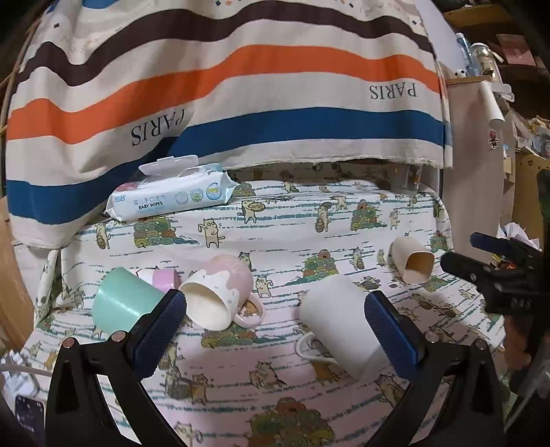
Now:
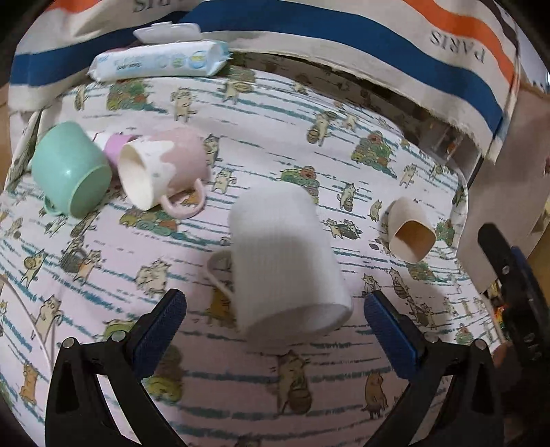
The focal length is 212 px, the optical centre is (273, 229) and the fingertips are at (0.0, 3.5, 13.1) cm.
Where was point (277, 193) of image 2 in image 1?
[328, 285]
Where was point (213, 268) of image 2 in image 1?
[302, 351]
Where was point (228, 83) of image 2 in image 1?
[243, 206]
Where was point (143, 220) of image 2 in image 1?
[222, 338]
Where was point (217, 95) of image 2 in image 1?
[239, 219]
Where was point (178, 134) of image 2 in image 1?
[224, 262]
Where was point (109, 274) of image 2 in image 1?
[225, 387]
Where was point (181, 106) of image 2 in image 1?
[210, 235]
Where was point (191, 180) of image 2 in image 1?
[248, 295]
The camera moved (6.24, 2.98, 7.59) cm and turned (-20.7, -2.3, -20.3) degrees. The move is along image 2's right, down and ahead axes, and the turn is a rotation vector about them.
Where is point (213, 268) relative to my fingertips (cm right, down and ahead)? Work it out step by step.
Same point in image 1: (302, 351)
Lens distortion: large, but it has little effect on this depth
With the camera's turn undone = (302, 351) rotated by (20.7, 2.3, 20.3) degrees = (280, 268)
Parallax in x = 280 - 213 = 67 px
Pixels from centre = 280 - 273 = 7 px
Depth = (focal length × move right - pixels from centre × move ahead) / parallax = (212 × 6.24 - 7 × 7.59) / 67 = (1322.88 - 53.13) / 67 = 1269.75 / 67 = 19.0 cm
Right of the camera ≈ -5.6 cm
Down from the camera ≈ 3.6 cm
From the fingertips = (right, down, depth) - fingertips = (-5.6, 3.6, 19.0) - (0.0, 3.5, 13.1) = (-5.6, 0.1, 5.9) cm
Between the fingers? no
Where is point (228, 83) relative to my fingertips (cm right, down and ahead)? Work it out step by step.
Same point in image 1: (243, 206)
Lens distortion: too large to triangulate
Depth ≈ 22.7 cm
Right of the camera ≈ -6.0 cm
Down from the camera ≈ -19.5 cm
From the fingertips = (right, down, depth) - fingertips = (-6.0, -19.5, 22.7) - (0.0, 3.5, 13.1) = (-6.0, -23.0, 9.6) cm
Between the fingers? no
